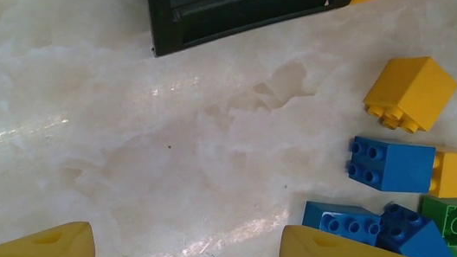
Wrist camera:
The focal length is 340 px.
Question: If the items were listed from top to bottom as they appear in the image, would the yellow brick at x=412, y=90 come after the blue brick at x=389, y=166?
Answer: No

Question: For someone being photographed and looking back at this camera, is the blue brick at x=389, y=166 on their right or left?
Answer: Left

